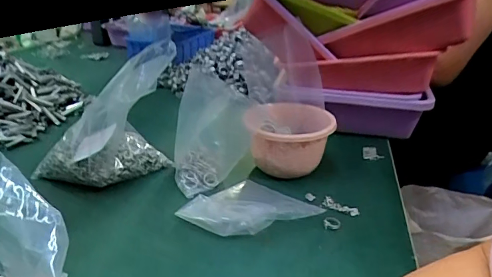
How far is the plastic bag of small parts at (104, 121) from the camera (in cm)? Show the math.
Edges: (170, 40), (46, 178)
Actual size ~ 28.1 cm
Size in pixels = sqrt((170 - 46)**2 + (178 - 40)**2) = 186 px
Focal length ~ 410 px
Distance = focal length * actual size / size in pixels = 410 * 28.1 / 186 = 61.9 cm
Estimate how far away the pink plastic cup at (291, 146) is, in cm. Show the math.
Edges: (244, 124), (337, 124)
Actual size ~ 14.7 cm
Size in pixels = 337 - 244 = 93 px
Distance = focal length * actual size / size in pixels = 410 * 14.7 / 93 = 64.8 cm
